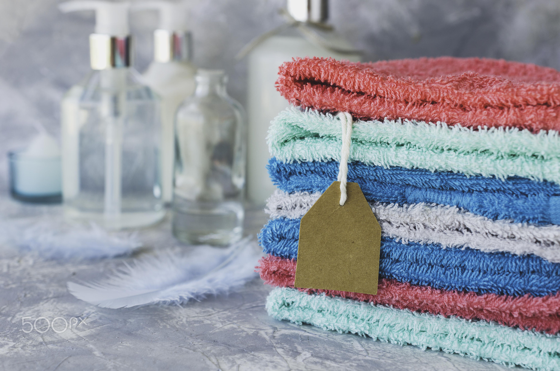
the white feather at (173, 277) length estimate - 4.6 inches
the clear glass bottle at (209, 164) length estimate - 4.8 inches
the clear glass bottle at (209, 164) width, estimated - 1.9 inches
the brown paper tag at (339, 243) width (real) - 1.6 inches
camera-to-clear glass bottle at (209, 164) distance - 22.0 inches
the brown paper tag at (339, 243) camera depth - 15.8 inches
